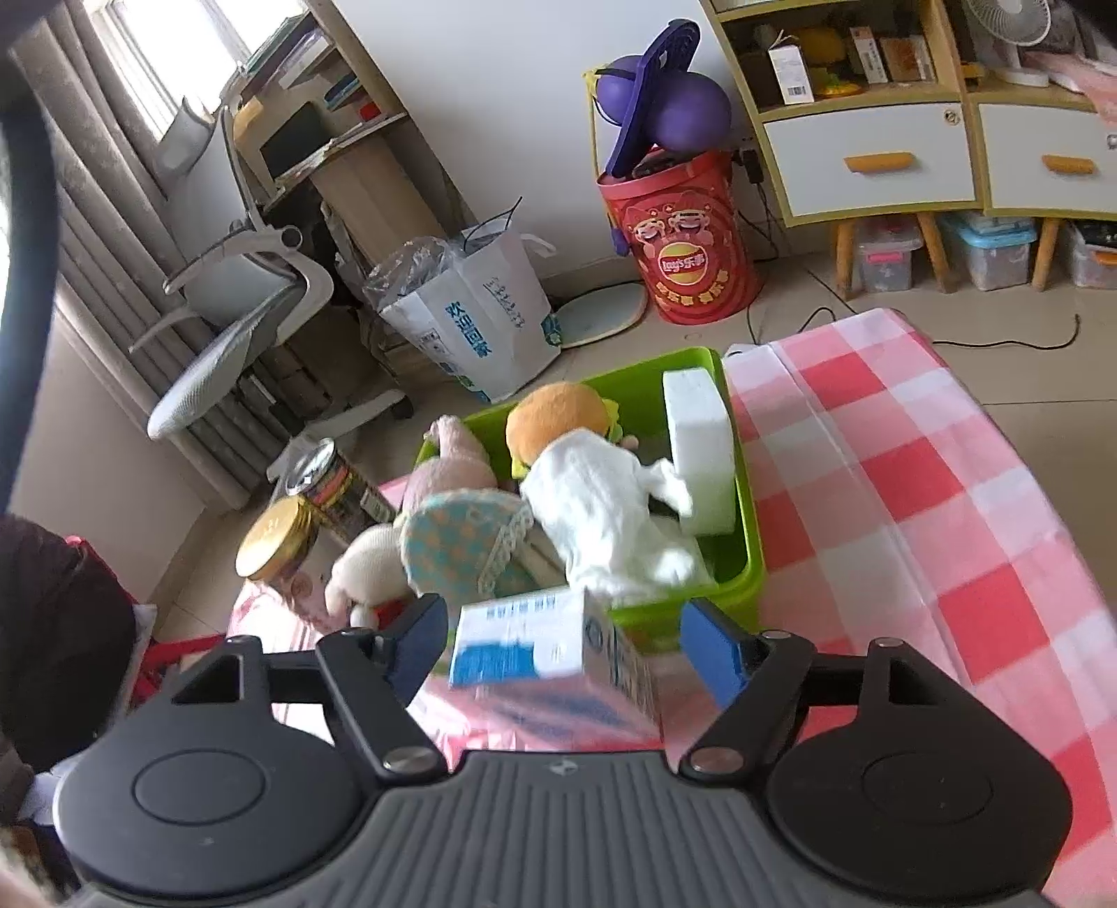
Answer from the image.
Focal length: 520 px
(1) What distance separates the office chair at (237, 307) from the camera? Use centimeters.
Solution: The depth is 112.3 centimeters.
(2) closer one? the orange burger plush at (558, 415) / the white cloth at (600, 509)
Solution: The white cloth is the nearer one.
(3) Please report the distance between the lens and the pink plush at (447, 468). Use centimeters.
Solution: The camera is 36.4 centimeters from the pink plush at (447, 468).
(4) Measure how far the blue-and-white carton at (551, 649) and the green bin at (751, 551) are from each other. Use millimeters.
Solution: Close to 103 millimeters.
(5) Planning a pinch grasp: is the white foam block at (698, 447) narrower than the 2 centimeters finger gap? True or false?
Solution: false
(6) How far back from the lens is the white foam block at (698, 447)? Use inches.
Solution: Maybe 10.1 inches.
